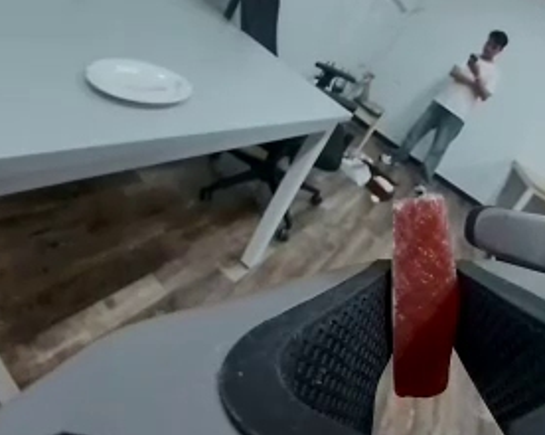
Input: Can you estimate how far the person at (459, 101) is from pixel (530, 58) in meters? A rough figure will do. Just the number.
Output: 1.1
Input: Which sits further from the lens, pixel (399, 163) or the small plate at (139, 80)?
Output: pixel (399, 163)
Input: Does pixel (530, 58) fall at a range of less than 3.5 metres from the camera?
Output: Yes
